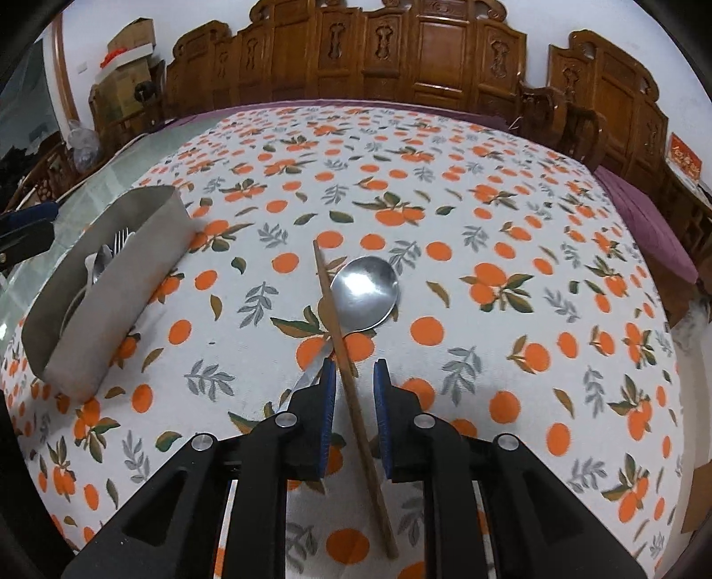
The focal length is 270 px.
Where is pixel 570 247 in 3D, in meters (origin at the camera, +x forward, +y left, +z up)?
(0.213, -0.222, 0.055)

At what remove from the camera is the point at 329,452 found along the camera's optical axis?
0.124 m

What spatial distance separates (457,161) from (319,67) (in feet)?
3.606

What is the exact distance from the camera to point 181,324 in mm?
172

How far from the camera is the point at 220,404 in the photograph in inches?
5.47

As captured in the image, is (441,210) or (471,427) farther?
(441,210)

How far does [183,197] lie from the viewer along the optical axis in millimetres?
286

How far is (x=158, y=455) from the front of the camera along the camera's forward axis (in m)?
0.115

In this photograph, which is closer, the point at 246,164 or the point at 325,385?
the point at 325,385

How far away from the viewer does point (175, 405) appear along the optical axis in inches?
5.37

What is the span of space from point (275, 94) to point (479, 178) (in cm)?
127.7

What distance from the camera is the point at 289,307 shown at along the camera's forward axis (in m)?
0.179

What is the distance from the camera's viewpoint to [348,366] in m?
0.152

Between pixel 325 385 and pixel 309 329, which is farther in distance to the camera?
pixel 309 329

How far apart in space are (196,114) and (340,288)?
6.043ft

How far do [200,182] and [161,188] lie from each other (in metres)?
0.114

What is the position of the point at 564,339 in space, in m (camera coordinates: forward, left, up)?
(0.155, -0.153, -0.028)

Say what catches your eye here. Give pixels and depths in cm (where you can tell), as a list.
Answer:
- tray (111, 303)
- brown chopstick (338, 339): 16.0 cm
- steel spoon (365, 292): 16.4 cm
